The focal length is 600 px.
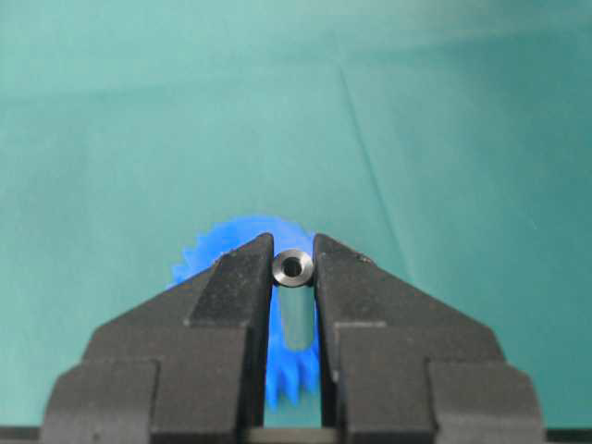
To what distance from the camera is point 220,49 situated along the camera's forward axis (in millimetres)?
389

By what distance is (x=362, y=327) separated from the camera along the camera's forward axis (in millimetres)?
95

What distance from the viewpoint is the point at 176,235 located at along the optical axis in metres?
0.313

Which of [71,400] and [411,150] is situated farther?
[411,150]

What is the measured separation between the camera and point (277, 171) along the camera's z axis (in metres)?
0.336

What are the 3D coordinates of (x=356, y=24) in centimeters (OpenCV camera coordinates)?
(4.3, -13.9, 40.4)

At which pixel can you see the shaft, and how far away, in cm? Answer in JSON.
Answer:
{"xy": [294, 268], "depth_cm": 14.9}

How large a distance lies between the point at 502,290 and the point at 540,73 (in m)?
0.163

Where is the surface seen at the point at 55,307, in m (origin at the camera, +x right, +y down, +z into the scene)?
(-0.114, 0.037, 0.290)

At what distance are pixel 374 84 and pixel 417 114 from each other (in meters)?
0.035

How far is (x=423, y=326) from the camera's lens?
0.094m

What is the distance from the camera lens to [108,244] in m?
0.309

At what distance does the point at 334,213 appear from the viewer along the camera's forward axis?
0.321 meters

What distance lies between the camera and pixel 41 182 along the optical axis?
1.083ft

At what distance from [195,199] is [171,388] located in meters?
0.251

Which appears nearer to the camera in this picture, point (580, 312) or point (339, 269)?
point (339, 269)

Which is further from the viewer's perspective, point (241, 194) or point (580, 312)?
point (241, 194)

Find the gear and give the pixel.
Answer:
(227,242)

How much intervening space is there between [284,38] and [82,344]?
23.3 centimetres
